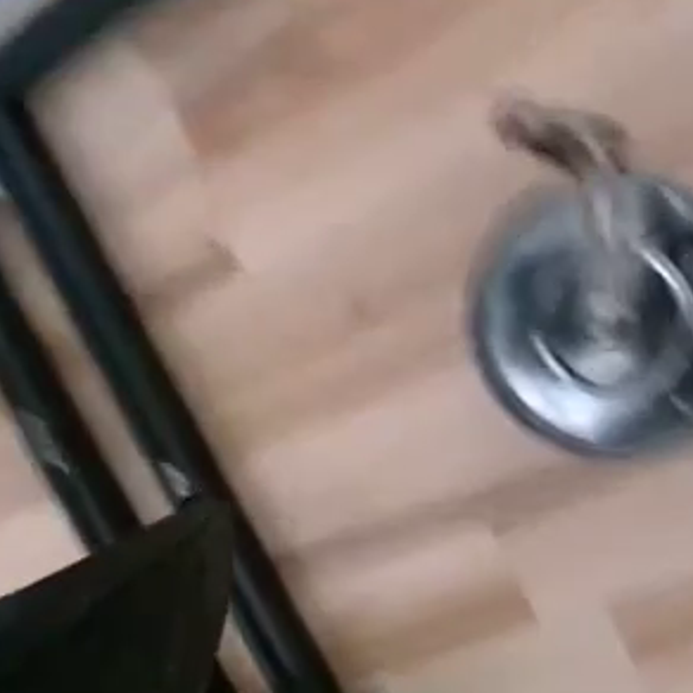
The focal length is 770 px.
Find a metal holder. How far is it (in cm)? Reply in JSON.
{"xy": [613, 326], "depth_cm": 20.1}
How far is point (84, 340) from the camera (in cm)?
33.6
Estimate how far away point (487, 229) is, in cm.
29.2
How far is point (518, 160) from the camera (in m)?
0.283
